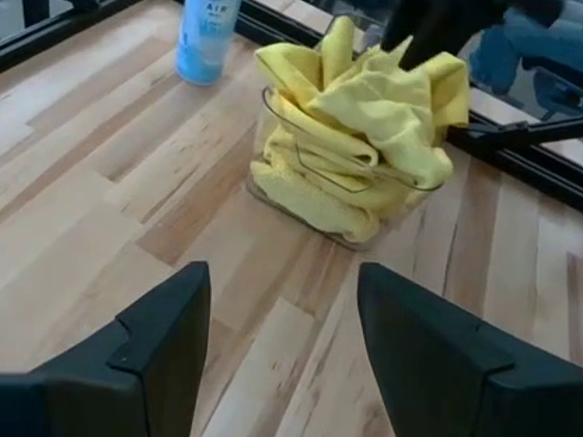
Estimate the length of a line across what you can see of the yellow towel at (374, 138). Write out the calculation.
Real size ≈ 16.8 cm
Endpoints: (265, 98), (452, 167)
Apparent size = sqrt((452 - 265)^2 + (167 - 98)^2) = 199 px
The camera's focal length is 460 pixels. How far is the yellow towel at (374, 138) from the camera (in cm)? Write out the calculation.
Depth = focal length * real size / apparent size = 460 * 16.8 / 199 = 38.8 cm
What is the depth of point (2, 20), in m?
1.972
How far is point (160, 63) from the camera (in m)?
0.558
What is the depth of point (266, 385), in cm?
33.7
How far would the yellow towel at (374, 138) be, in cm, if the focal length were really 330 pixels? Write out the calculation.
Depth = focal length * real size / apparent size = 330 * 16.8 / 199 = 27.9 cm
